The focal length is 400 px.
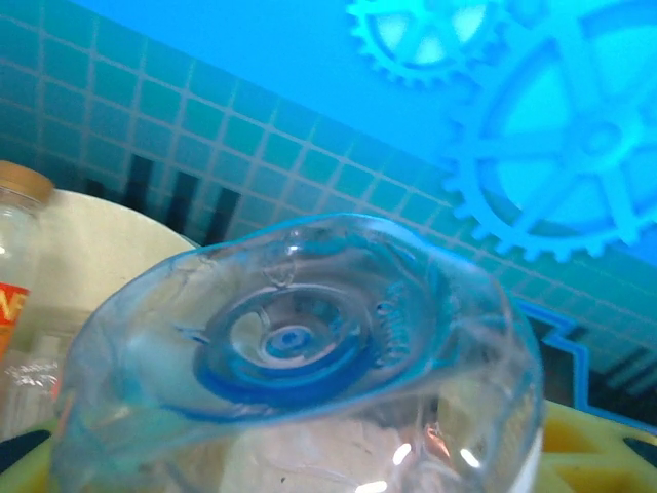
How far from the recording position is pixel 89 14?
0.305 meters

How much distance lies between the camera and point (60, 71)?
1.077 feet

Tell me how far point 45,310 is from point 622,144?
1.761 feet

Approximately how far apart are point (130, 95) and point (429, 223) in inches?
12.10

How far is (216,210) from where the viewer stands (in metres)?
0.410

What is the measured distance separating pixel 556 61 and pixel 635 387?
530 millimetres

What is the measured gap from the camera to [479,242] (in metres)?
0.437

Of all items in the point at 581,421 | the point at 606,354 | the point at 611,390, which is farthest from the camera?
the point at 611,390

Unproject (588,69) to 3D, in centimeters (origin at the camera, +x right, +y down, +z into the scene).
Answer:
(21.8, -14.8, 33.0)

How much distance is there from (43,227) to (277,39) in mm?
233

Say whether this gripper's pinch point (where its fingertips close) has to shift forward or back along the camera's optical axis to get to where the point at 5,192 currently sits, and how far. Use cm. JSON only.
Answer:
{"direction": "forward", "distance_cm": 15.1}

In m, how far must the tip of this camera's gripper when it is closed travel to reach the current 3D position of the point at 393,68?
0.303

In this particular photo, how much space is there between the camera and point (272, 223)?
16.52 inches

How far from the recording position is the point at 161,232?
31.3 centimetres

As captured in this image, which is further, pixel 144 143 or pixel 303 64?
pixel 144 143

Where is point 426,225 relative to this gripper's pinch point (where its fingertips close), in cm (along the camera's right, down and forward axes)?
(10.3, -5.6, 33.0)

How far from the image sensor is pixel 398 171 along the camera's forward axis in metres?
0.385

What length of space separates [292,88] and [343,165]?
0.085 m

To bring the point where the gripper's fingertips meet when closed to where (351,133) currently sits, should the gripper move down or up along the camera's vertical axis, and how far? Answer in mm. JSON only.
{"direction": "up", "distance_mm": 137}

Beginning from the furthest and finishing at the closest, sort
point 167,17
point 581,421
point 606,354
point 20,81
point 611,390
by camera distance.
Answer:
point 611,390, point 606,354, point 20,81, point 167,17, point 581,421

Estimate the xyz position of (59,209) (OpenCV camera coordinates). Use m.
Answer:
(-0.204, -0.028, 0.299)

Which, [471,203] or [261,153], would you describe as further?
[471,203]

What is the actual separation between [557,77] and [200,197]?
1.124 feet

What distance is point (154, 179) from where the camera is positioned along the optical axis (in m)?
0.389

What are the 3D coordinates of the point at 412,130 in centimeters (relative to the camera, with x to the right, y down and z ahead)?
(7.6, -10.4, 36.2)

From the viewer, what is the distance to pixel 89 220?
31.0cm

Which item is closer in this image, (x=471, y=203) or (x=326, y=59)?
(x=326, y=59)
